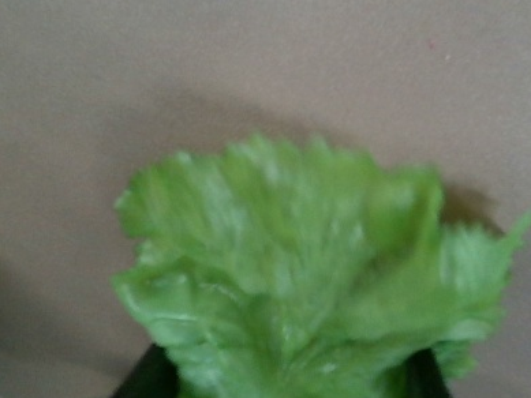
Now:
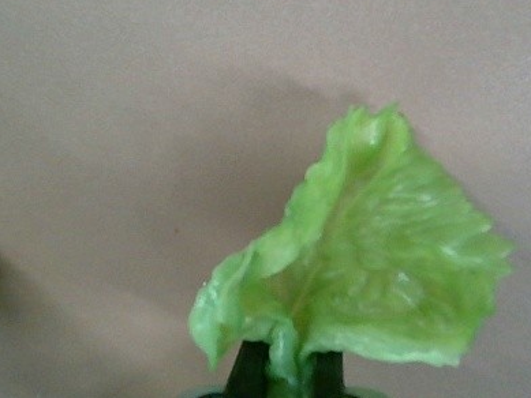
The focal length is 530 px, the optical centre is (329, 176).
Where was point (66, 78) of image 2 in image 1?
out of view
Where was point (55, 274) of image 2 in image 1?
[19, 242]
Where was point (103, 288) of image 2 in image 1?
[80, 259]
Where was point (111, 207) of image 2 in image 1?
[90, 154]
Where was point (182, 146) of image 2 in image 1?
[182, 71]
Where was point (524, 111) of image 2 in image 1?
out of view
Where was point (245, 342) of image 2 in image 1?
on the gripper
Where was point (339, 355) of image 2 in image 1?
on the gripper
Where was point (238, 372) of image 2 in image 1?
on the gripper
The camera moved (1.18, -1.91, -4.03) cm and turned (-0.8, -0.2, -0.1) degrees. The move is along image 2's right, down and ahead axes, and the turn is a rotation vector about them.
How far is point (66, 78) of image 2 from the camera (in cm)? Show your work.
In image 1: out of view, so can't triangulate
Depth by eye ≈ 17.3 cm
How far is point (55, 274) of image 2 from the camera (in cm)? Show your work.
In image 1: (19, 242)
Lens distortion: small
Without the rotation = (19, 242) rotated by (0.8, 0.2, 0.1) degrees = (22, 234)
Disparity in y = 234 − 274 = -40 px
Pixels from centre = 234 − 176 = 58 px
Depth = (focal length × move down − pixels from centre × move ahead) ÷ disparity = (530 × (-1.91) − 58 × (-4.03)) ÷ (-40) = (-1012.3 − (-233.74)) ÷ (-40) = -778.56 ÷ (-40) = 19.5 cm
